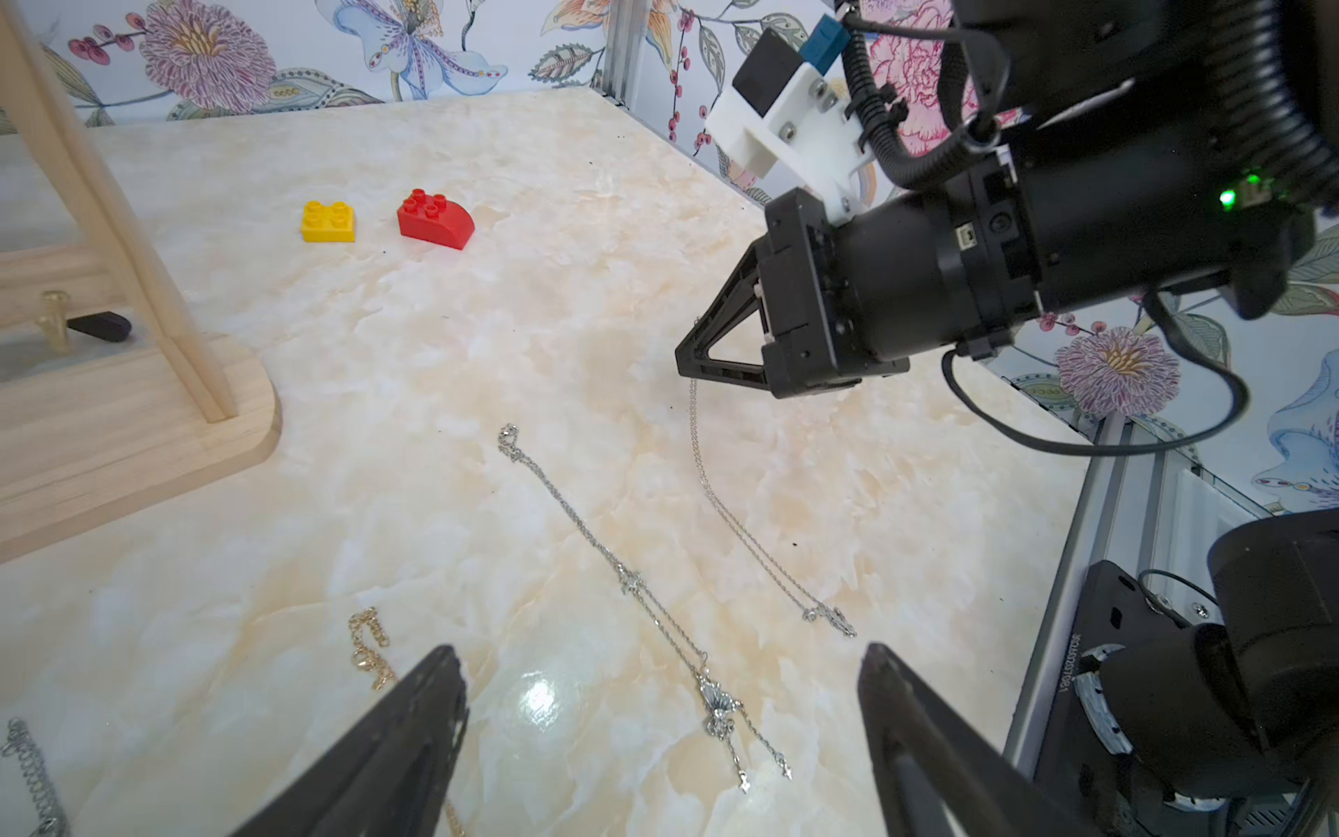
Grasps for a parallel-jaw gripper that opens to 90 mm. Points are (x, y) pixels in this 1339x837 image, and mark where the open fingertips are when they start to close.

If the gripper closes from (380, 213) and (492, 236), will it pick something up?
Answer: Yes

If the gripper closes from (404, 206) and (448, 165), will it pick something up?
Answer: No

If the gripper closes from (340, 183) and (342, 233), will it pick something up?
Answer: No

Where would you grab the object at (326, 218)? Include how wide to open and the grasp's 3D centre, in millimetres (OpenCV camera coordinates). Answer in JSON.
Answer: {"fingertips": [[288, 227], [372, 227]], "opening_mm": 53, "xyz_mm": [-249, -127, 352]}

